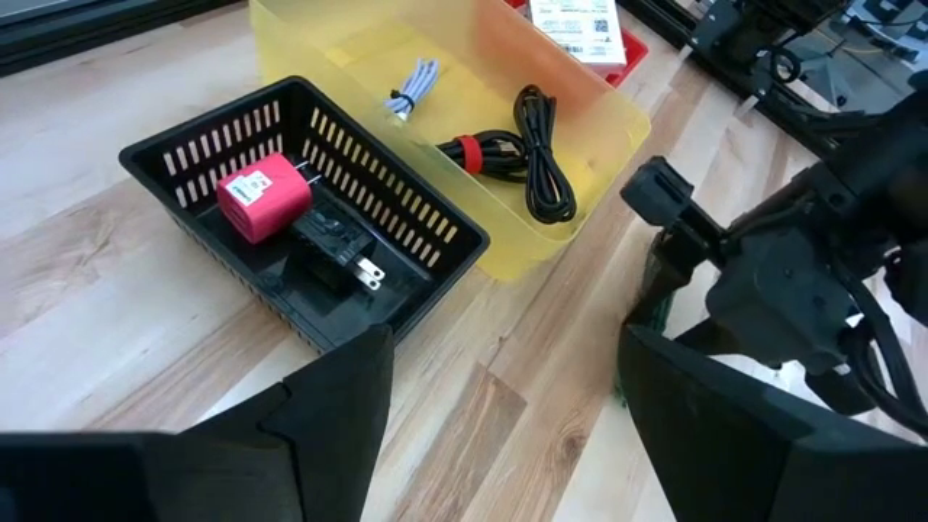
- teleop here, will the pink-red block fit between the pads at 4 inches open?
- Yes
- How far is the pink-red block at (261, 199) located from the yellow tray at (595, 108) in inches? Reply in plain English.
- Straight-line distance, the pink-red block to the yellow tray: 10.9 inches.
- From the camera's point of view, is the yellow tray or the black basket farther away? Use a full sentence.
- Out of the black basket and the yellow tray, the one further from the camera is the yellow tray.
